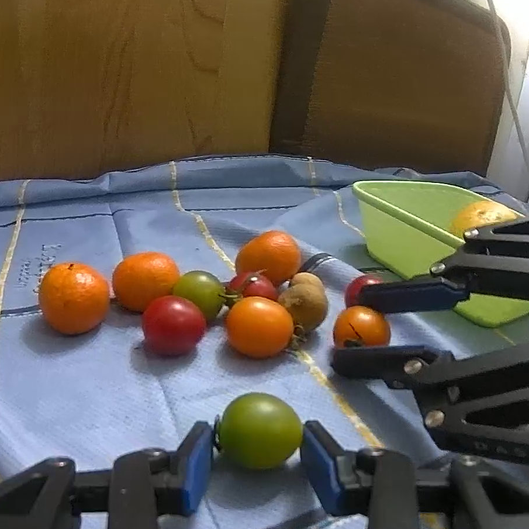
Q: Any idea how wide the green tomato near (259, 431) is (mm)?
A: I'd say 28 millimeters.
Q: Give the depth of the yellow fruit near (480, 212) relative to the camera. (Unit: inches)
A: It's roughly 13 inches from the lens.
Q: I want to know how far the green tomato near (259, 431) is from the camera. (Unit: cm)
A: Estimated at 14 centimeters.
